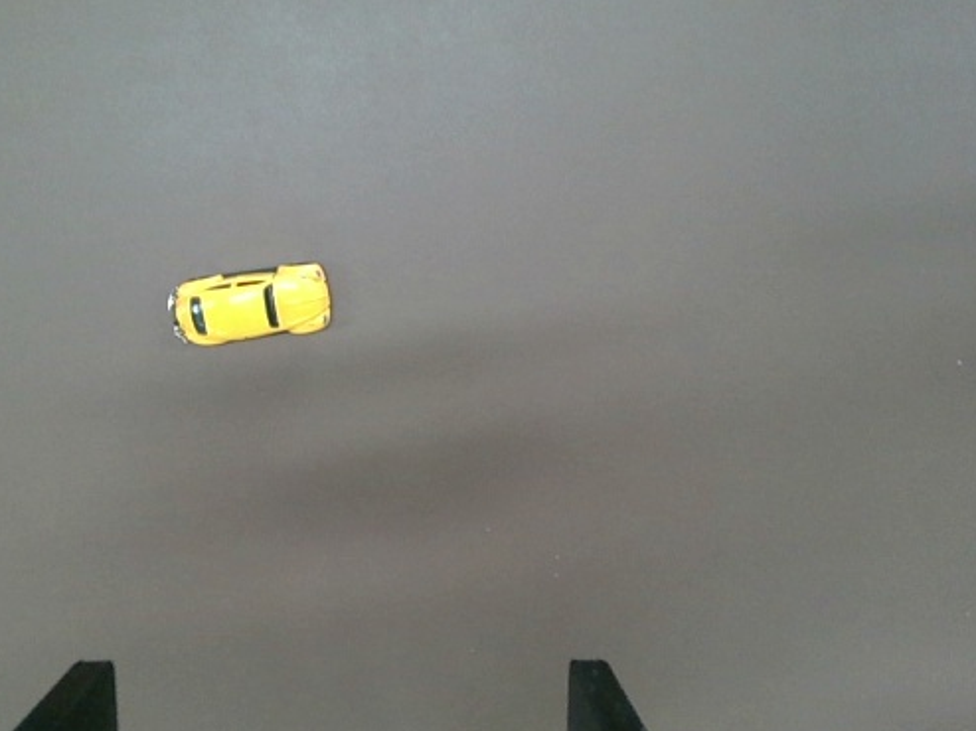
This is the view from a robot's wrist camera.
Question: How wide is the yellow beetle car at (249,305) from the gripper's point of view in inches?
Answer: About 1.8 in across.

Question: Length of the yellow beetle car at (249,305) in inches?
Answer: Approximately 4.3 in.

Question: Depth of the yellow beetle car at (249,305) from the viewer in inches?
Answer: 20.2 in or so.

